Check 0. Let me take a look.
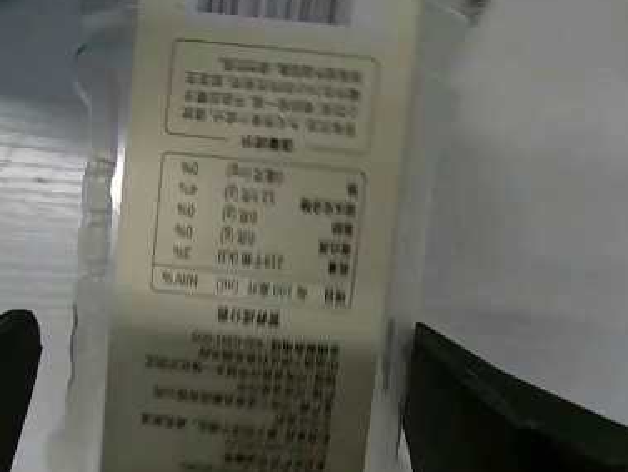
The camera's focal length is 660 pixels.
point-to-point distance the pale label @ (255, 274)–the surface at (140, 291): 1.9 cm.
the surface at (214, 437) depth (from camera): 10.7 cm.
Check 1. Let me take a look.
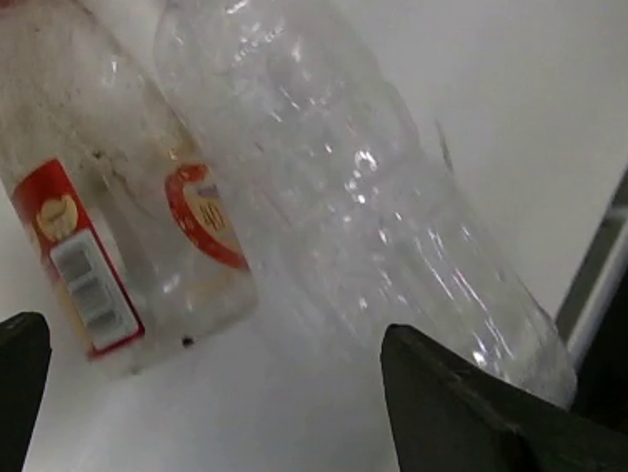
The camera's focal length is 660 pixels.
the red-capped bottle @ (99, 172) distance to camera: 18.0 cm.
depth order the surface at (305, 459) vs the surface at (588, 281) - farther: The surface at (588, 281).
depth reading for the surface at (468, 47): 28.5 cm.
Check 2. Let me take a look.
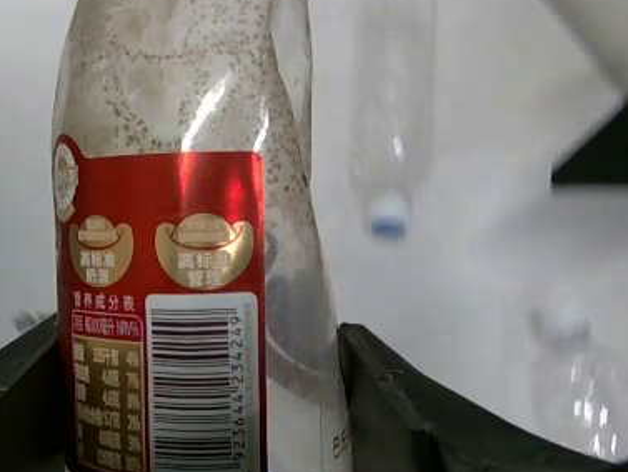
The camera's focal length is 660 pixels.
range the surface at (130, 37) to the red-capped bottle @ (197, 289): 4.4 cm.
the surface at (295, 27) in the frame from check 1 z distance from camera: 20.3 cm.
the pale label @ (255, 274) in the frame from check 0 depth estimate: 10.7 cm.
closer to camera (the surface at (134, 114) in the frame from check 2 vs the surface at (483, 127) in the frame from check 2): The surface at (134, 114) in the frame from check 2.
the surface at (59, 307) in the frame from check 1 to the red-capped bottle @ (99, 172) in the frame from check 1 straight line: 6.3 cm.
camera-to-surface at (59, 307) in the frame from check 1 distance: 21.7 cm.
